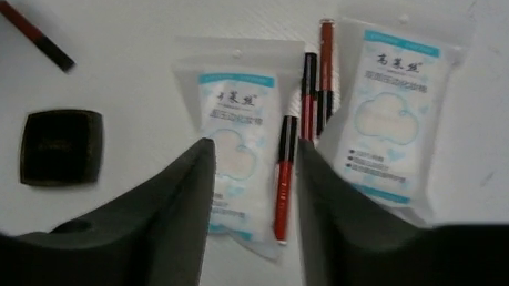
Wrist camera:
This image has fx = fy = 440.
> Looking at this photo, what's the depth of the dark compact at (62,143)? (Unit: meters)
0.367 meters
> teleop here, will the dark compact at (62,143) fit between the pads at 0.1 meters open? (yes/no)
Yes
